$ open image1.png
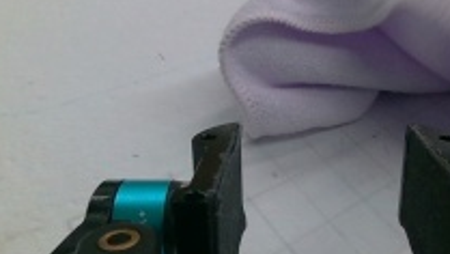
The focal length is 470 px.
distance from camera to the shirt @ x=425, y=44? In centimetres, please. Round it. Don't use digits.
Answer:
nineteen centimetres
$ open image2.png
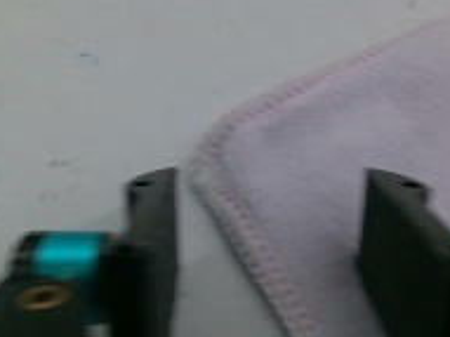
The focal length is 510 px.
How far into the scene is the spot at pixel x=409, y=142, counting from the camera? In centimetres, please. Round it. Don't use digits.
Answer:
thirteen centimetres
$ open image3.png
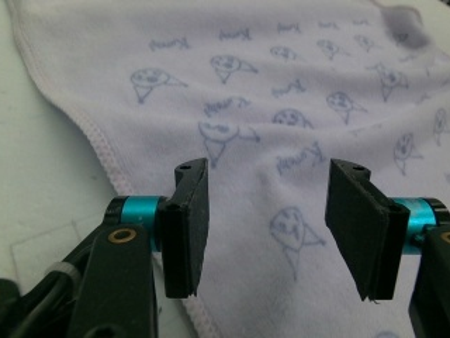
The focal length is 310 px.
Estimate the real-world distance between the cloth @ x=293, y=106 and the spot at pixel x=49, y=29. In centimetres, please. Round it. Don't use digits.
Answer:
fifteen centimetres
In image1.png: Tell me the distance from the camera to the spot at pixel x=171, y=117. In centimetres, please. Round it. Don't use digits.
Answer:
twenty centimetres
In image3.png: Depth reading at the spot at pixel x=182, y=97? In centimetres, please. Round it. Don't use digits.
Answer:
seventeen centimetres
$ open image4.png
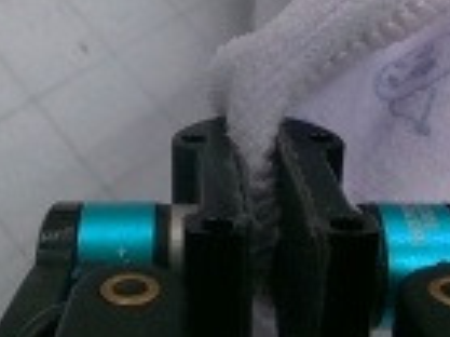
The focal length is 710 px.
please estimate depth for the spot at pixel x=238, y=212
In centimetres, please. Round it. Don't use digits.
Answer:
eight centimetres
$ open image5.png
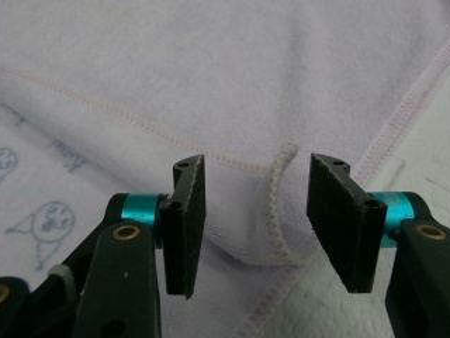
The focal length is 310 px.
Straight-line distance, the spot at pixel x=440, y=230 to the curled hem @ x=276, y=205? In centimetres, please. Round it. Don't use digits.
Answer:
five centimetres
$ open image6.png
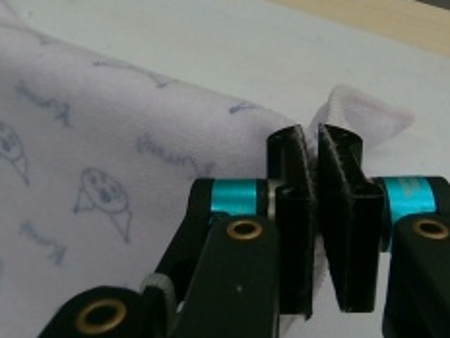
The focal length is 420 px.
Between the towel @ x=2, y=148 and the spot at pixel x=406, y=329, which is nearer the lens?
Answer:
the spot at pixel x=406, y=329
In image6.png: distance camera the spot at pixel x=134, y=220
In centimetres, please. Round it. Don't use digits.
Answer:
seventeen centimetres
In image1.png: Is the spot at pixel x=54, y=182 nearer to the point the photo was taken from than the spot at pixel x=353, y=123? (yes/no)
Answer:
yes
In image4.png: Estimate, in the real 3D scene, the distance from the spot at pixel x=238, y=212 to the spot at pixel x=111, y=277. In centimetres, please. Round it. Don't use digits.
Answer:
two centimetres
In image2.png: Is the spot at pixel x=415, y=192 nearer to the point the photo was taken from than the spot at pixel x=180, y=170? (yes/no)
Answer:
yes
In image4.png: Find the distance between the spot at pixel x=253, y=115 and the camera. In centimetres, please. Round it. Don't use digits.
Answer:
ten centimetres
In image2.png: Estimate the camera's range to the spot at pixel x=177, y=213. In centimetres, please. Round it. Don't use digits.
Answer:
eleven centimetres
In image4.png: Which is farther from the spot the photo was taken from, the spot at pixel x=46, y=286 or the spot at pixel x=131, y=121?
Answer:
the spot at pixel x=131, y=121
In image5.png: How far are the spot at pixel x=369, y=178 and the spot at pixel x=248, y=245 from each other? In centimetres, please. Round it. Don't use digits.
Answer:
six centimetres
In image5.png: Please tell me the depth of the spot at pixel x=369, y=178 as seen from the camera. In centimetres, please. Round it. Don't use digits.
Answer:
thirteen centimetres
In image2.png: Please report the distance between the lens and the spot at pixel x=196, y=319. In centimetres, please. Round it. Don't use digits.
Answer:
ten centimetres
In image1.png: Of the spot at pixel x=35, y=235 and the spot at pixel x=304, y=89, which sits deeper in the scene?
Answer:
the spot at pixel x=304, y=89
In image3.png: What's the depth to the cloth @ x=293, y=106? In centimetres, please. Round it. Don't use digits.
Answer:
nineteen centimetres
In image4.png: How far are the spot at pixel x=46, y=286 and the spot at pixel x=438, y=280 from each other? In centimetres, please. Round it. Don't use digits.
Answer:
four centimetres
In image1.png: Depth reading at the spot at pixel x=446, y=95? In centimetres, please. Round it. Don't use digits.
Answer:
twenty-three centimetres
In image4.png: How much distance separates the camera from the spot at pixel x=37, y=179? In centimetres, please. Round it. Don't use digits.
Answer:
thirteen centimetres
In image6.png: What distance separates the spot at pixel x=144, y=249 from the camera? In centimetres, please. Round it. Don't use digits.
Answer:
sixteen centimetres
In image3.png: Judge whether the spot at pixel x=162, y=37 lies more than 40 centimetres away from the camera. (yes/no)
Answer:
no
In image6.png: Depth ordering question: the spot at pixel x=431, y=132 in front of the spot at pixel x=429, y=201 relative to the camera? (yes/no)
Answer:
no
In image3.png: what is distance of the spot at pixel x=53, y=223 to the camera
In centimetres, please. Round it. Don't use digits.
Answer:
eleven centimetres
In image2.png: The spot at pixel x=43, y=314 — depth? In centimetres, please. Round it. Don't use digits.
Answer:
six centimetres
